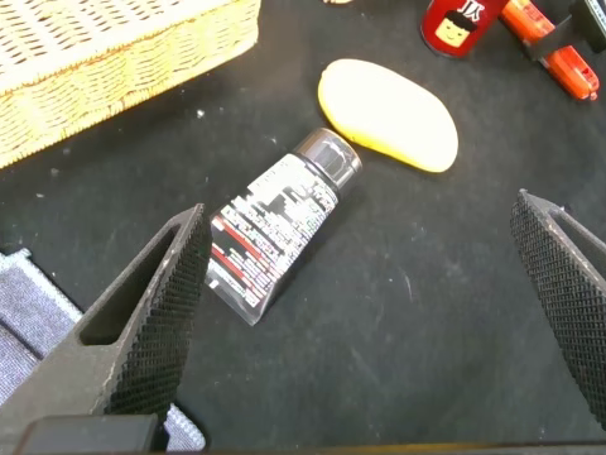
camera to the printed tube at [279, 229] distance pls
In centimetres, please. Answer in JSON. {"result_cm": 26.4}
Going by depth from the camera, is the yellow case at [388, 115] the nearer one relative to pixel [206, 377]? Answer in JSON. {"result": false}
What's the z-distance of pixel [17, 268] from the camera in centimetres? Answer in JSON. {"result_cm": 24.2}
